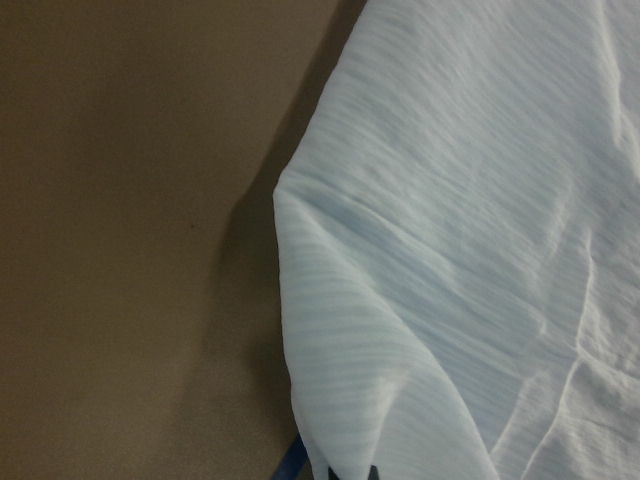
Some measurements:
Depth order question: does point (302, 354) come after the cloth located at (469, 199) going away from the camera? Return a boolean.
false

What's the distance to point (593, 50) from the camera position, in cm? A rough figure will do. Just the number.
21

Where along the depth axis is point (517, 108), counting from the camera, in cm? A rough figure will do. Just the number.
20

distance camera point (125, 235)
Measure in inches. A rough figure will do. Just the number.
6

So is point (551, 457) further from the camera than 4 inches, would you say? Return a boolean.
true

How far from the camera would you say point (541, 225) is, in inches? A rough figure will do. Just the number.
8

